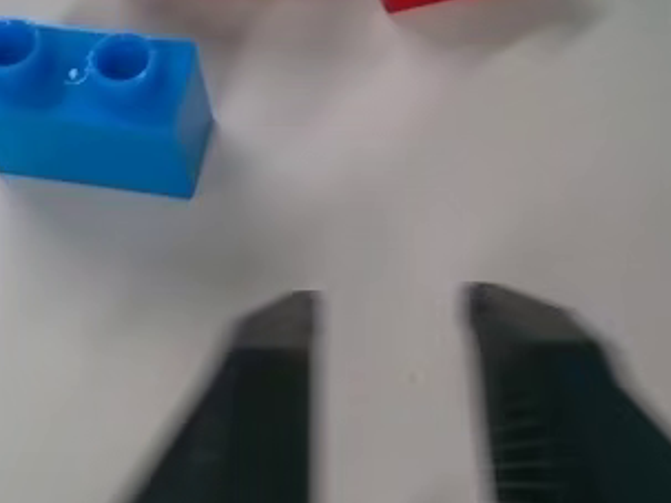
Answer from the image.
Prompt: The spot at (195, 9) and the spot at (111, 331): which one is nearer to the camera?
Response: spot at (111, 331)

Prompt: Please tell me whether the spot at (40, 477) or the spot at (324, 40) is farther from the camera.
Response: spot at (324, 40)

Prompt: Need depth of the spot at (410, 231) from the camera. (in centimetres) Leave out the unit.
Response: 13.9

